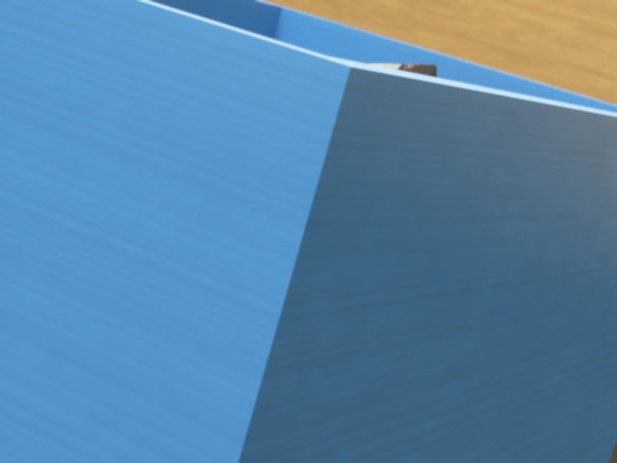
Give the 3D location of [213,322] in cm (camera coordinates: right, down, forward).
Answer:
(-1.8, 1.7, 25.8)

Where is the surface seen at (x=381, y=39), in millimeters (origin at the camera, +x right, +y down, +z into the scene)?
(30, -79, 559)

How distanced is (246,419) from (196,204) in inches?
1.63

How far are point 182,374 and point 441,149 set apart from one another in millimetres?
74

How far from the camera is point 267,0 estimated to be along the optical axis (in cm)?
329.3

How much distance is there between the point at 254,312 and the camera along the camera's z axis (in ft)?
0.831

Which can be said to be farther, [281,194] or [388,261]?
[388,261]

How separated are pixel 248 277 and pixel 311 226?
0.016m

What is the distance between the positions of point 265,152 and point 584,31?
275.6 cm

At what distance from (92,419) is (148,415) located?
0.014 metres

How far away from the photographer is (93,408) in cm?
27.2

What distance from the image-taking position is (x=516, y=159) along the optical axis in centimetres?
33.0

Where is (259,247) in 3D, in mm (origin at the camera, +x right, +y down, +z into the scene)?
(-9, 3, 252)

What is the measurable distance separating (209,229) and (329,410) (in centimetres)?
5.1

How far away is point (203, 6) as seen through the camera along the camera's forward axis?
1.743ft

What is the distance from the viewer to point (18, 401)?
0.281 m

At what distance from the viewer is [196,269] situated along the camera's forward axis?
0.259 metres

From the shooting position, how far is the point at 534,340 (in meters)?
0.392

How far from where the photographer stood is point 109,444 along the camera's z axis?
0.886ft

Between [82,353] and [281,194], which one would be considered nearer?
[281,194]
